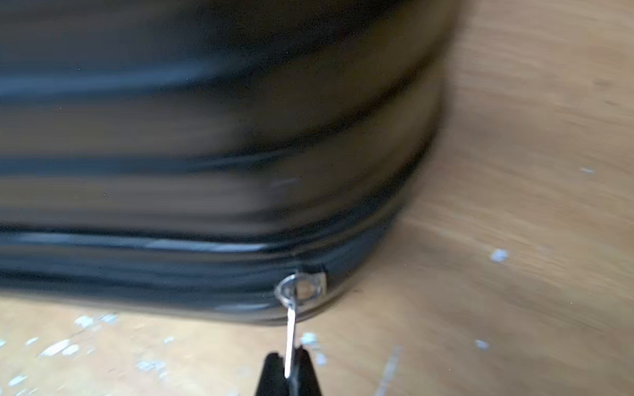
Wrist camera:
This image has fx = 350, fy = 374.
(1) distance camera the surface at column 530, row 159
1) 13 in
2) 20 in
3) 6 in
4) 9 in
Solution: 4
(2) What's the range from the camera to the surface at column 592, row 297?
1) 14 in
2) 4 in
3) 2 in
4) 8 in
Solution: 4
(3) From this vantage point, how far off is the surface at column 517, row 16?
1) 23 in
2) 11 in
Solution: 2
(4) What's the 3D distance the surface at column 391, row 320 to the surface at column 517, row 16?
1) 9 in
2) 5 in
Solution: 1
